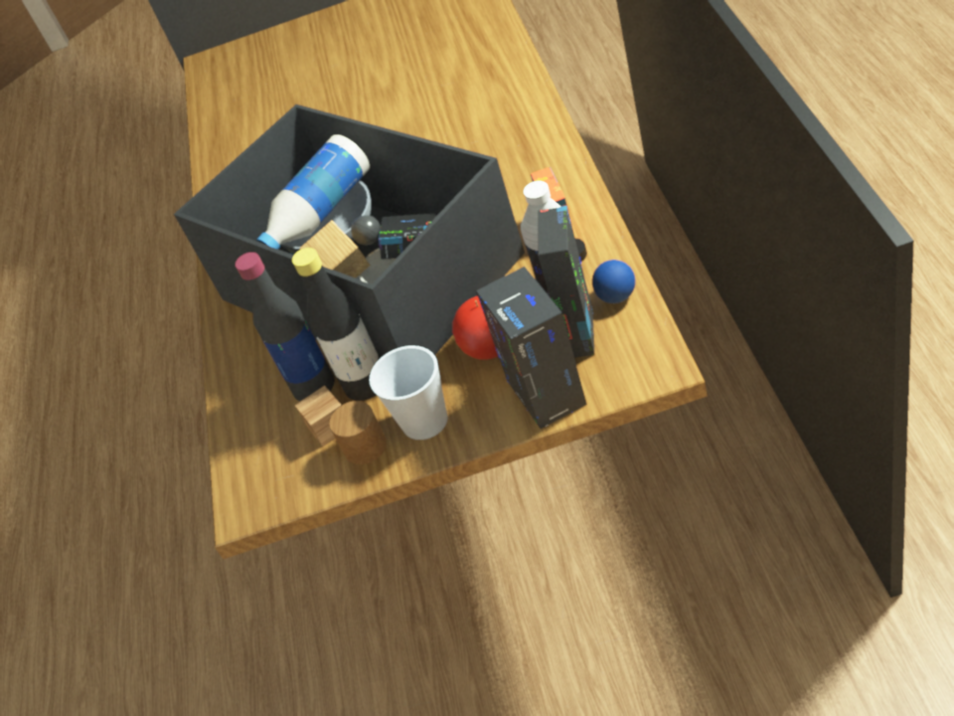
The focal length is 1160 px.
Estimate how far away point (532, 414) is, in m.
1.405
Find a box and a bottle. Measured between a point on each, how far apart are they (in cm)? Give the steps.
Box: at (533, 346), depth ~ 130.9 cm
Bottle: at (337, 327), depth ~ 141.2 cm
Difference across the image ~ 23.5 cm
Depth difference = 141.2 - 130.9 = 10.3 cm
Total distance = sqrt(difference across the image**2 + depth difference**2) = sqrt(23.5**2 + 10.3**2) = 25.7 cm
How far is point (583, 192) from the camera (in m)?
1.681
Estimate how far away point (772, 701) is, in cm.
175.9
